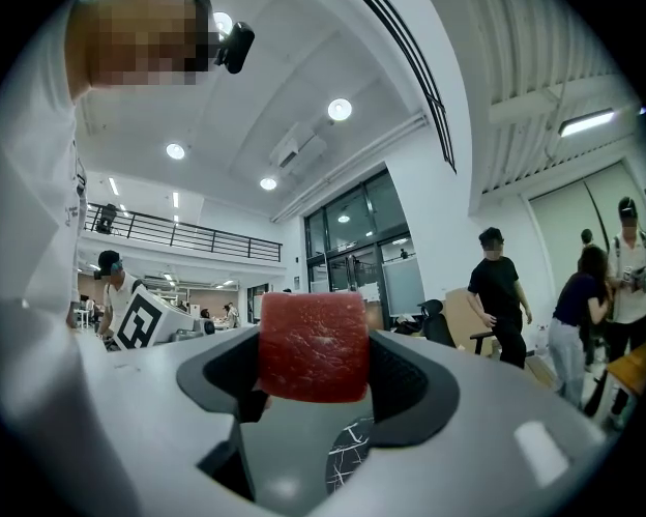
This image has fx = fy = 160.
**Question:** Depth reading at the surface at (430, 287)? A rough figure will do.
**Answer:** I'd say 2.7 meters.

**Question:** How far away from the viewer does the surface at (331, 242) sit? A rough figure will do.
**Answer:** The depth is 5.2 meters.

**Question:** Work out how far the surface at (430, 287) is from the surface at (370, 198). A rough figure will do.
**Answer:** Approximately 2.9 meters.

